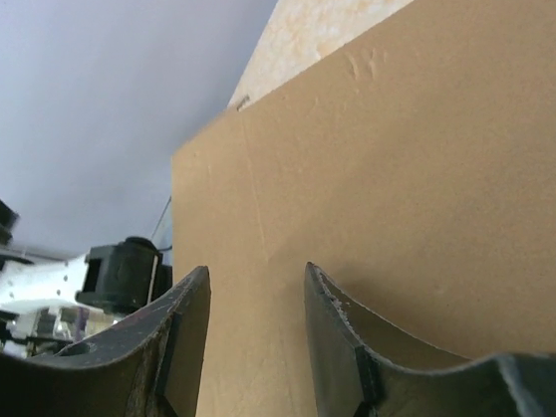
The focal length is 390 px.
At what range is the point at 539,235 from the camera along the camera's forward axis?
119 millimetres

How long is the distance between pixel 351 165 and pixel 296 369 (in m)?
0.088

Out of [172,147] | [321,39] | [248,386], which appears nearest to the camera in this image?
[248,386]

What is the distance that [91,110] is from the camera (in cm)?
63.5

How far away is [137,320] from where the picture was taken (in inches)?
3.50

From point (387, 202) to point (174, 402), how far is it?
107 mm

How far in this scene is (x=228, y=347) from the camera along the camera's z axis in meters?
0.169

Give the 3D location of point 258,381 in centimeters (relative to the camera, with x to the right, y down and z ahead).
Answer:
(-0.8, 6.9, 15.3)

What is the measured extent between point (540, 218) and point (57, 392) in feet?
0.436

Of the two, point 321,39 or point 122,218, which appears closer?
point 321,39

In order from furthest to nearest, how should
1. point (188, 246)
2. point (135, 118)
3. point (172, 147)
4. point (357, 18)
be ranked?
point (172, 147) → point (135, 118) → point (357, 18) → point (188, 246)

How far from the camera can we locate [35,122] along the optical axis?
61.7 cm

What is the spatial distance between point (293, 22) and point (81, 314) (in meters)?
0.706

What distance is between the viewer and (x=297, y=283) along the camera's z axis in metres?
0.164

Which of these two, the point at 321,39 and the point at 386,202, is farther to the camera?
the point at 321,39

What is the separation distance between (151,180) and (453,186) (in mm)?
669

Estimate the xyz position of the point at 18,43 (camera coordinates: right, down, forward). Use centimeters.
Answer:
(-37.4, -23.8, 55.4)

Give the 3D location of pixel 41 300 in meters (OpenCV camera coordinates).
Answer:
(-0.300, 0.116, 0.480)

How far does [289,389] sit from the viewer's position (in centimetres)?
14.3

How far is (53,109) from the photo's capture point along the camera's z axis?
615 millimetres

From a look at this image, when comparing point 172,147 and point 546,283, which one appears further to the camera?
point 172,147

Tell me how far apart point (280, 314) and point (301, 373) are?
0.026 metres

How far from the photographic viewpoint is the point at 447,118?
15.6cm
